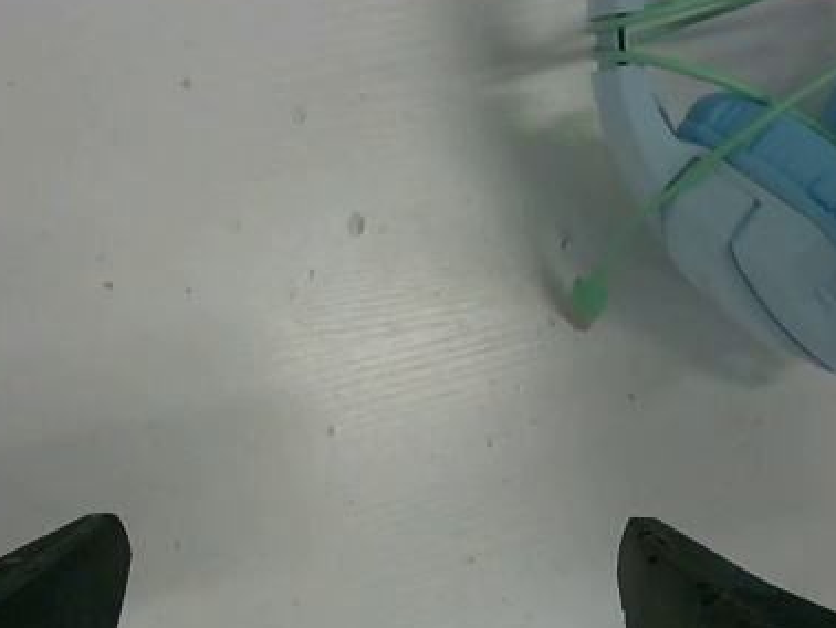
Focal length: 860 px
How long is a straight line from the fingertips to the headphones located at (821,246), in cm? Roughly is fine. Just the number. 20
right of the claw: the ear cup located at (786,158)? yes
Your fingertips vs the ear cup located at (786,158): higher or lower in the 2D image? lower
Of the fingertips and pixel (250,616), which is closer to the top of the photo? the fingertips
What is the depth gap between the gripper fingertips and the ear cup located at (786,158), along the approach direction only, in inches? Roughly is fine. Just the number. 6
